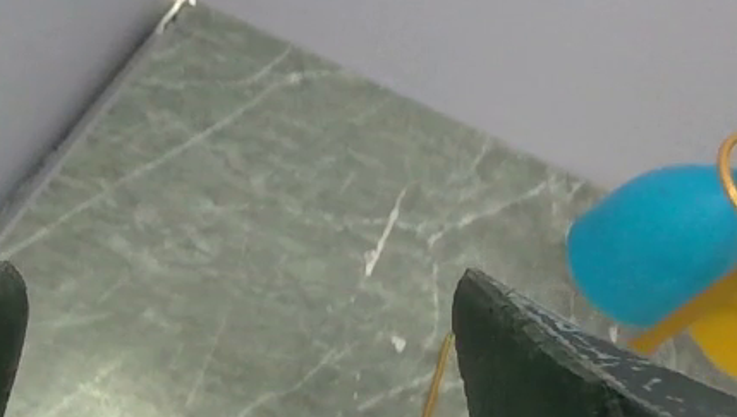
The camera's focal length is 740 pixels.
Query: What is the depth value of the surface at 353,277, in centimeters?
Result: 64.1
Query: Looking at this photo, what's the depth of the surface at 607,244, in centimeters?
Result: 46.6
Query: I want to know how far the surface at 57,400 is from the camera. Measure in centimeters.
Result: 50.6
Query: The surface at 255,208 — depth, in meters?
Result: 0.648
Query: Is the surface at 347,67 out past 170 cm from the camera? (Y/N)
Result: N
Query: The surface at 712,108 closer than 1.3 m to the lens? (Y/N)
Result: Y
